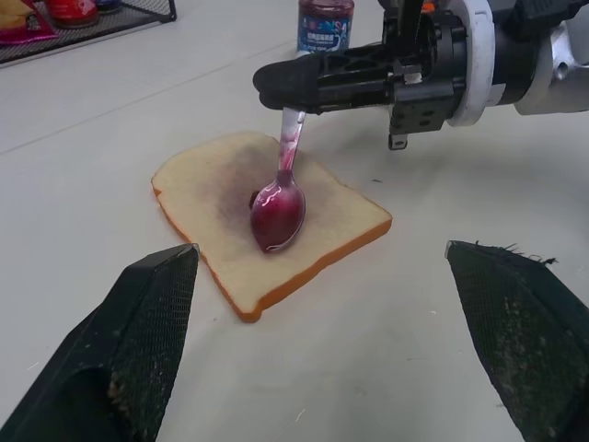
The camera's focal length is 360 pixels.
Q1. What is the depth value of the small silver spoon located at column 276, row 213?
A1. about 18.8 centimeters

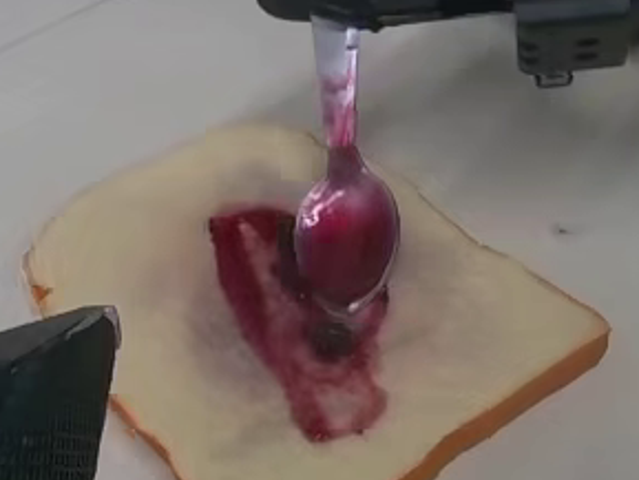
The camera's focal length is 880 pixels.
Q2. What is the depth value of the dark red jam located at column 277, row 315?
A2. about 21.7 centimeters

